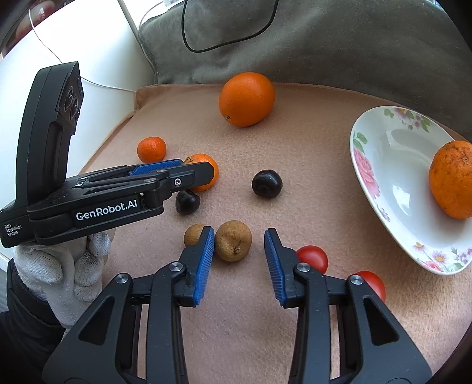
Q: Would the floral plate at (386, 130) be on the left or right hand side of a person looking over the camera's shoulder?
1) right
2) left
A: 1)
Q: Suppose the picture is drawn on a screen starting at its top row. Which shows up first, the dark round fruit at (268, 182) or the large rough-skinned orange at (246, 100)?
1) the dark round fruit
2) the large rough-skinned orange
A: 2)
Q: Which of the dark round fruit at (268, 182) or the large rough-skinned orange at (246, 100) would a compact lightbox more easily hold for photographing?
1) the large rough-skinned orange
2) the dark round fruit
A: 2)
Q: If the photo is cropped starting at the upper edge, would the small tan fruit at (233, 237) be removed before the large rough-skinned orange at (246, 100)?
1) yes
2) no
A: 2)
